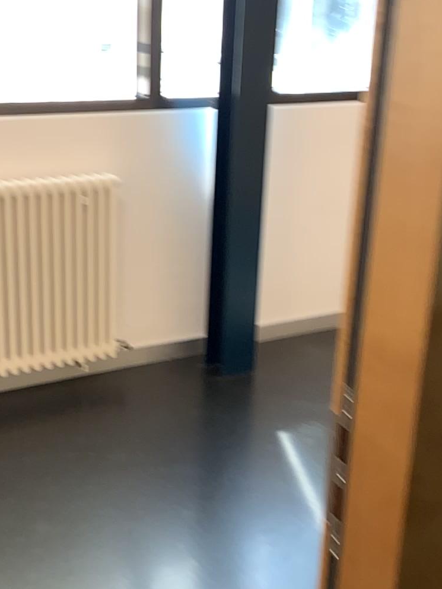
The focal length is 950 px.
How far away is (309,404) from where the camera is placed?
3.71 m

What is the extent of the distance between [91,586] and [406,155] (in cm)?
192

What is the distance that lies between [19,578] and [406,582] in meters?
1.75

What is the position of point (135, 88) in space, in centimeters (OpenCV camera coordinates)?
(-33, -79, 364)

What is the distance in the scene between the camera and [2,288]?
139 inches

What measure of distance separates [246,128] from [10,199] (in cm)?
92

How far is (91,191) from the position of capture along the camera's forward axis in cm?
360

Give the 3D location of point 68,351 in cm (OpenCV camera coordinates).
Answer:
(-61, 23, 376)

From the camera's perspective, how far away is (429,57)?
870 mm

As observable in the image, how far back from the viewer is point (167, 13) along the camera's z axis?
11.9 ft

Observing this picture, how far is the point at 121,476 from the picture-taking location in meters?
3.09

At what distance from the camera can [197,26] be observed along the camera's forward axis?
3653 millimetres

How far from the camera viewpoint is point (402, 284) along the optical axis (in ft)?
3.02

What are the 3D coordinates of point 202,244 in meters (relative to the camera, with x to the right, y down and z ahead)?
(-0.08, -0.21, 3.95)

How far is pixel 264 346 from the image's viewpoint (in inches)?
171
